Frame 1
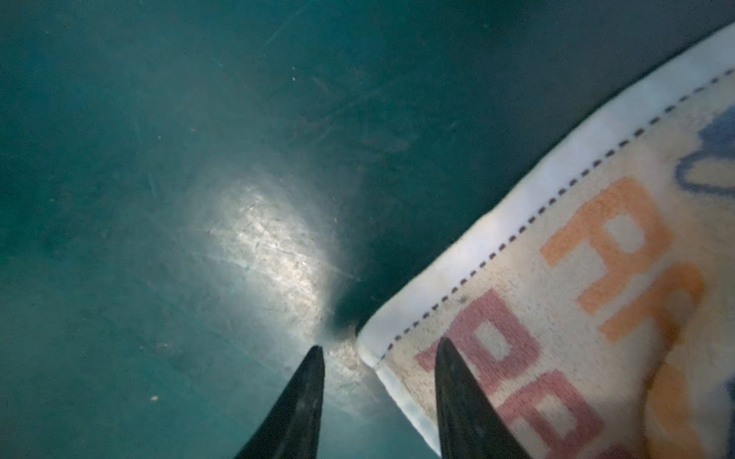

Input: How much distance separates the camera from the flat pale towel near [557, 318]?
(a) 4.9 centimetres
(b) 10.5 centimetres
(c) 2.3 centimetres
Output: b
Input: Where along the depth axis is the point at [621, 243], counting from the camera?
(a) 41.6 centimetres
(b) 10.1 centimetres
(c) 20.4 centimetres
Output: b
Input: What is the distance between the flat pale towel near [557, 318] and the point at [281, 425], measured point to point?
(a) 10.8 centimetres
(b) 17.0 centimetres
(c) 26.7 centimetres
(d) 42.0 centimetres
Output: a
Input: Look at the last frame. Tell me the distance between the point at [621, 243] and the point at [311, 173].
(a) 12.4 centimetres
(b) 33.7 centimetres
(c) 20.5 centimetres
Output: a
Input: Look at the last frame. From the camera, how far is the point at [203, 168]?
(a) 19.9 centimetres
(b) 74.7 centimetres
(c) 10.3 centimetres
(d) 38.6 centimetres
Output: c
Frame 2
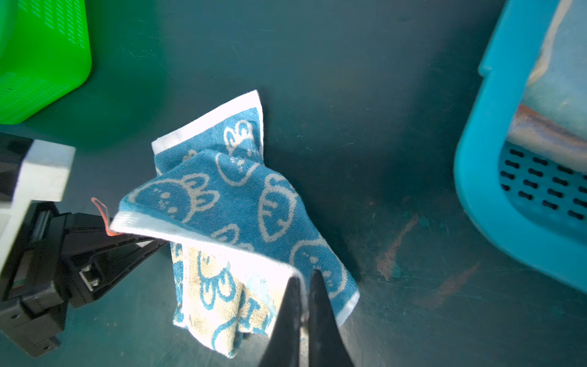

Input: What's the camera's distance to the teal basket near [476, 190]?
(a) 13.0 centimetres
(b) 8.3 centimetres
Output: b
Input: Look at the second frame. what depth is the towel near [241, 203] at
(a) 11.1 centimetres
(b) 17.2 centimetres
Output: b
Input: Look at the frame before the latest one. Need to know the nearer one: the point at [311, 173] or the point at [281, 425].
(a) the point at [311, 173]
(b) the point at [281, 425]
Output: b
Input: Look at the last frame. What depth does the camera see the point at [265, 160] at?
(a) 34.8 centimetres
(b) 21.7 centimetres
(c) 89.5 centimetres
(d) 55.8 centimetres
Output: b
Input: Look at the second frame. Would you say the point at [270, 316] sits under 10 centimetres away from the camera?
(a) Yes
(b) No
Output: b
